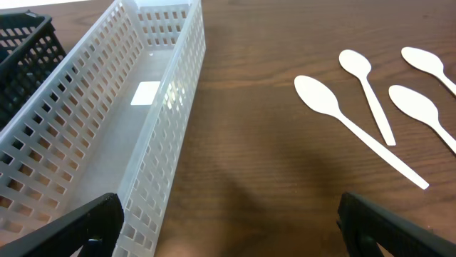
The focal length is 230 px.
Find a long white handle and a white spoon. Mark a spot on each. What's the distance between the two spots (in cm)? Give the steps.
Long white handle: at (380, 150), depth ≈ 23.4 cm
White spoon: at (315, 93), depth ≈ 29.1 cm
Offset across the image ≈ 7.9 cm
Depth offset = 29.1 - 23.4 = 5.7 cm
Straight-line distance = sqrt(offset across the image^2 + depth offset^2) = sqrt(7.9^2 + 5.7^2) = 9.7 cm
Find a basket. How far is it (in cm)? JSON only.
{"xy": [89, 145], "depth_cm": 27.2}
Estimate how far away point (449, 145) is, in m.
0.230
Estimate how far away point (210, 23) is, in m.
0.426
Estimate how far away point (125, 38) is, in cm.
34.2
